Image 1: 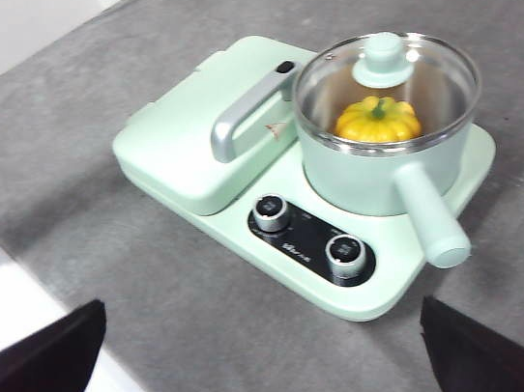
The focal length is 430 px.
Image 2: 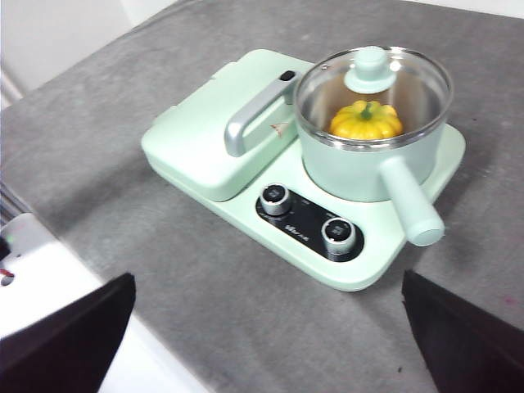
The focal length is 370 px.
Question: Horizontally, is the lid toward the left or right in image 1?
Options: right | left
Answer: right

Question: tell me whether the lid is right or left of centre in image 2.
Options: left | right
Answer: right

